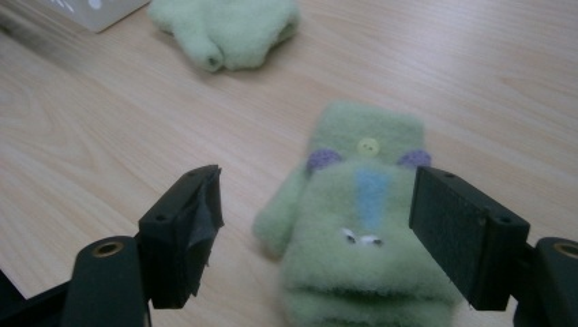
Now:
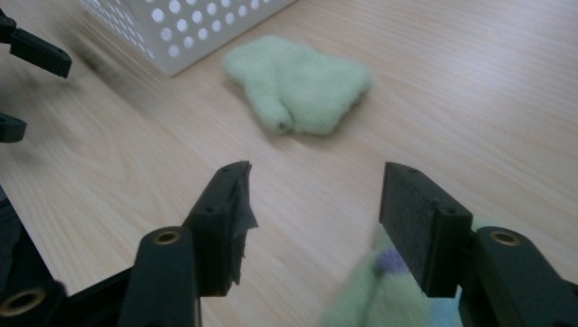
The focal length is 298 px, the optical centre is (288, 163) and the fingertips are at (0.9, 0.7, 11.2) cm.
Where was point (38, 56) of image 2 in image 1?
out of view
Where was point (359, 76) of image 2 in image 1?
[284, 7]
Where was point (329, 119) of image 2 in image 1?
[257, 47]
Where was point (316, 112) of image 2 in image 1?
[245, 42]
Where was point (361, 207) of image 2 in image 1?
[296, 127]
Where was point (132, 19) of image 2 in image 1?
out of view
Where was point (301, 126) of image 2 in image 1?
[232, 58]
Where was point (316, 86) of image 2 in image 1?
[244, 19]
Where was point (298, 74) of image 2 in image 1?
[225, 11]
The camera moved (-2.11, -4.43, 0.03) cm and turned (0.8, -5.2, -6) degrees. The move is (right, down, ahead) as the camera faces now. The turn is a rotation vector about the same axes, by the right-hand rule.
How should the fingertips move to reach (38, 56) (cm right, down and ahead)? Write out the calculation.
In image 1: out of view, so can't triangulate
Estimated depth ≈ 24.4 cm
Right of the camera ≈ -20.7 cm
Down from the camera ≈ -8.9 cm
From the fingertips = (right, down, depth) - fingertips = (-20.7, -8.9, 24.4) - (0.9, 0.7, 11.2) = (-21.6, -9.6, 13.2) cm
Between the fingers? no
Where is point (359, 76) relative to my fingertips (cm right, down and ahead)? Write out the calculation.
In image 1: (284, 7)
Lens distortion: small
Corrected for the turn = (284, 7) rotated by (-0.8, 5.2, 6) degrees = (327, 13)
Parallax in y = 13 - 76 = -63 px
Pixels from centre = 13 - 163 = -150 px
Depth = (focal length · move down - pixels from centre · move ahead) / parallax = (298 · (-4.43) - (-150) · 0.03) / (-63) = (-1320.14 - (-4.5)) / (-63) = -1315.64 / (-63) = 20.9 cm
Right of the camera = (x - centre x) · depth / focal length = (359 - 288) · 20.9 / 298 = 5.0 cm
Down from the camera = (y - centre y) · depth / focal length = (76 - 163) · 20.9 / 298 = -6.1 cm
From the fingertips = (right, down, depth) - fingertips = (5.0, -6.1, 20.9) - (0.9, 0.7, 11.2) = (4.1, -6.8, 9.7) cm
Between the fingers? no
